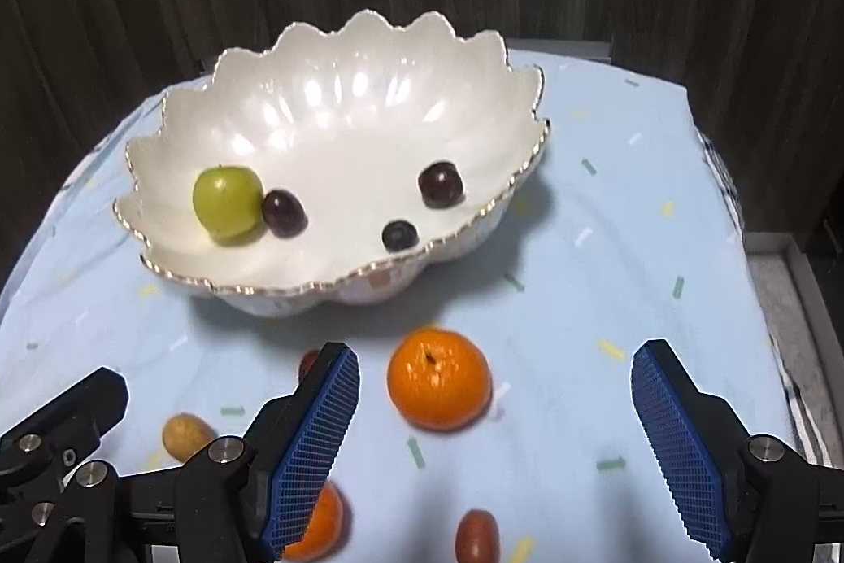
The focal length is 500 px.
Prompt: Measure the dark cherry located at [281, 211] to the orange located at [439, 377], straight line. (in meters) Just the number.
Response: 0.15

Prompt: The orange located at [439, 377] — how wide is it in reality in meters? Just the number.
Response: 0.05

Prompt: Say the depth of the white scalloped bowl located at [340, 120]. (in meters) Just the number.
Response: 0.38

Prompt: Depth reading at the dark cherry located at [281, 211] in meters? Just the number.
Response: 0.29

